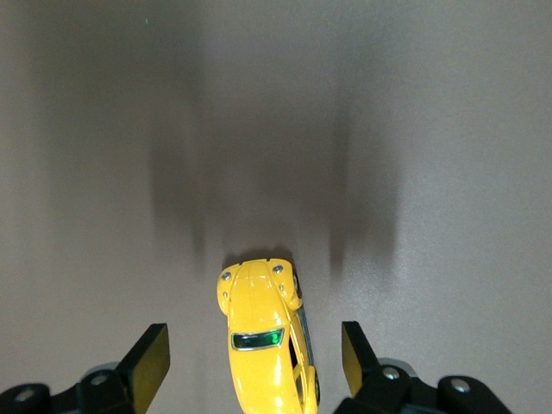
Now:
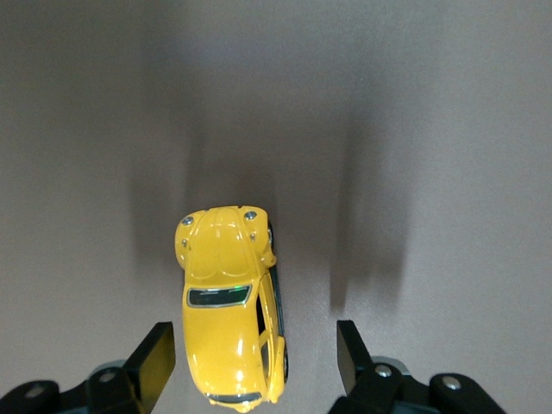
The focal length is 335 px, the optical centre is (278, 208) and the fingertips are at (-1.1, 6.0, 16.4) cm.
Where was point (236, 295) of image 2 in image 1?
[271, 338]
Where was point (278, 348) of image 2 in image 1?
[309, 376]
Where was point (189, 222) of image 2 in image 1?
[227, 277]
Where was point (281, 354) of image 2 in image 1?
[313, 381]
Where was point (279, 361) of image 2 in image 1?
[312, 388]
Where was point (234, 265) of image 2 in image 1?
[268, 313]
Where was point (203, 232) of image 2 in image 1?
[240, 285]
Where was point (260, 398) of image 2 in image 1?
out of view
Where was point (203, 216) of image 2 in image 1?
[238, 270]
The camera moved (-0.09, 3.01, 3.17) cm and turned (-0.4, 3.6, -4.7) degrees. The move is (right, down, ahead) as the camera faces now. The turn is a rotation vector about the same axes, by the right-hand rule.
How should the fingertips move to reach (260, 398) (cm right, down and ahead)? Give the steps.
Match in image 1: out of view, so can't triangulate
Depth ~ 14.8 cm
Right of the camera = (x - centre x) * depth / focal length = (260 - 278) * 14.8 / 335 = -0.8 cm
Down from the camera = (y - centre y) * depth / focal length = (398 - 208) * 14.8 / 335 = 8.4 cm
From the fingertips = (right, down, depth) - fingertips = (-0.8, 8.4, 14.8) - (-1.1, 6.0, 16.4) = (0.3, 2.4, -1.6) cm
Would the fingertips close on that exact spot? no
